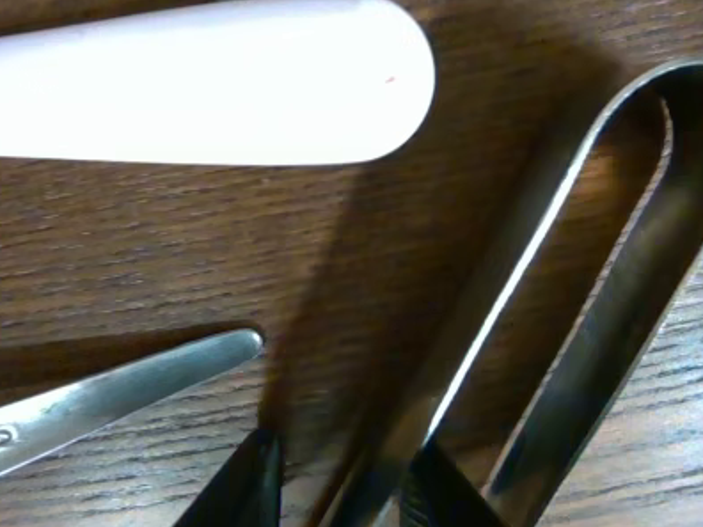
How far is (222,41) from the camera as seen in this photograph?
3.08 inches

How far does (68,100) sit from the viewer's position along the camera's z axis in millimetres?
81

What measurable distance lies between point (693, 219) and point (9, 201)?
10.1 centimetres

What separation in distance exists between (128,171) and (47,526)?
6.6 cm

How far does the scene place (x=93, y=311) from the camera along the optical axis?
0.09 metres

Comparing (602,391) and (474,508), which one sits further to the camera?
(602,391)

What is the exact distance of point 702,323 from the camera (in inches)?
3.71

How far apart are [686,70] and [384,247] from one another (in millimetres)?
47

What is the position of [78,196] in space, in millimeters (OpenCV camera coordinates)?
(-41, -10, 87)

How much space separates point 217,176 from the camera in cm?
8.7

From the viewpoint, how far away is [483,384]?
9.3 cm

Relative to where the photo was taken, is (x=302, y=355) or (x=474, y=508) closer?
(x=474, y=508)

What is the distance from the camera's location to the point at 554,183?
79 millimetres

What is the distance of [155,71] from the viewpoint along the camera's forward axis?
0.261ft

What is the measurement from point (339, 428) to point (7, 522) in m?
0.06

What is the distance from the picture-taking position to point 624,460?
0.10m

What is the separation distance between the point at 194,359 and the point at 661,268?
72mm

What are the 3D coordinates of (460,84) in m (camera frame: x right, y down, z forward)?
(0.016, -0.026, 0.083)

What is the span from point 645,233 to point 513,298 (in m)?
0.02

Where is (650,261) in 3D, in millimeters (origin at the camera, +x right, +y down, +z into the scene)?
(45, 0, 86)
